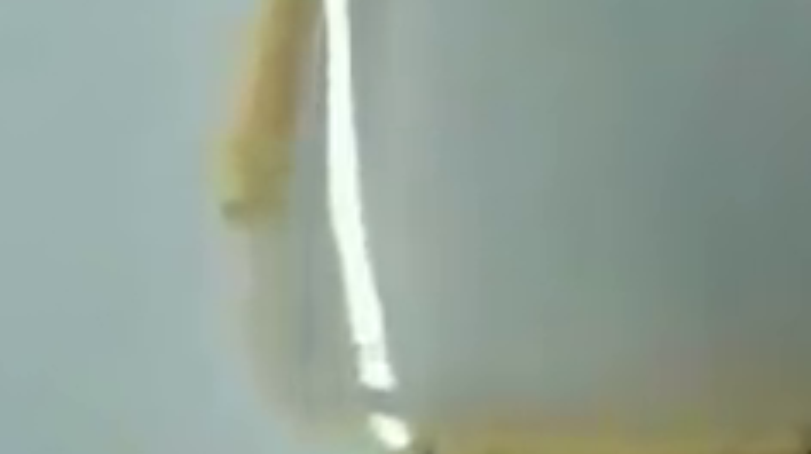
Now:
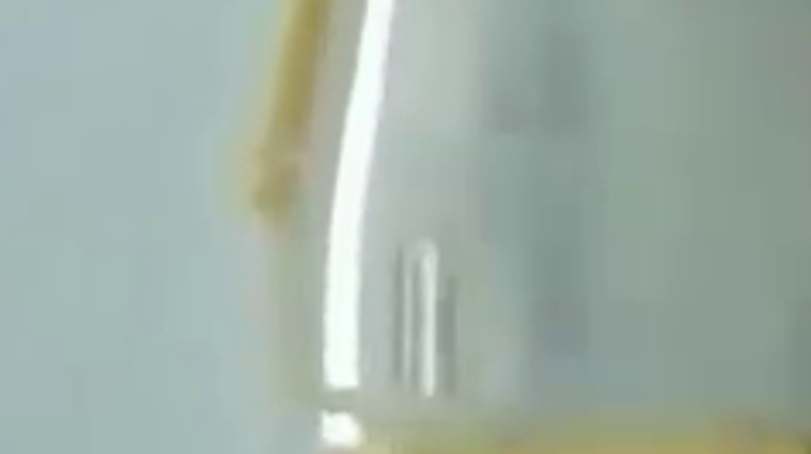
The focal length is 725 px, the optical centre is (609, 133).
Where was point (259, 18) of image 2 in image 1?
[61, 421]
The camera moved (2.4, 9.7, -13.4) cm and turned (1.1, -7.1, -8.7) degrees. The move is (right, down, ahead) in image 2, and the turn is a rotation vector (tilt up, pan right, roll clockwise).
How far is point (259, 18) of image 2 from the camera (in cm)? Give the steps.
In image 1: (61, 421)
Lens distortion: too large to triangulate
Depth by eye ≈ 27.0 cm
